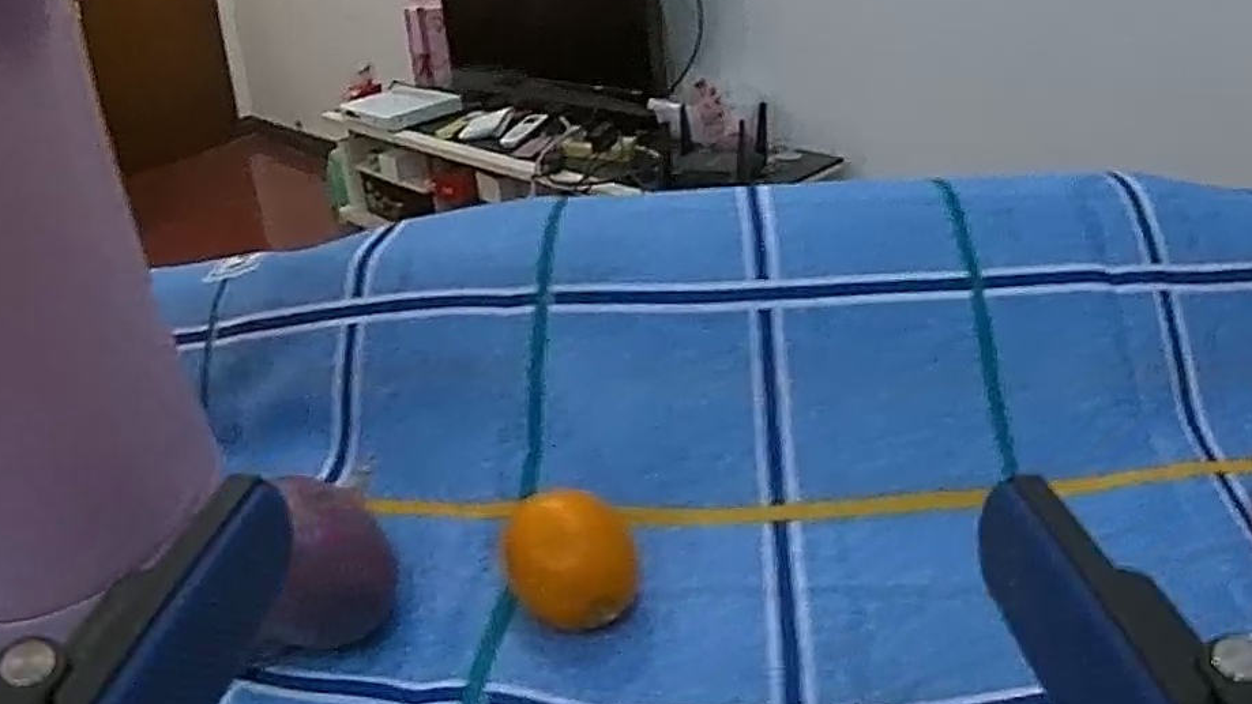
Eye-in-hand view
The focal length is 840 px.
Q1. To back away from the purple round fruit at (330, 576), should the gripper move toward the right or left side of the image?
1: left
2: right
A1. 2

Q2. Measured horizontally, which side edge of the photo is a longer distance from the blue checked cloth at (861, 379): left or right?
1: left
2: right
A2. 1

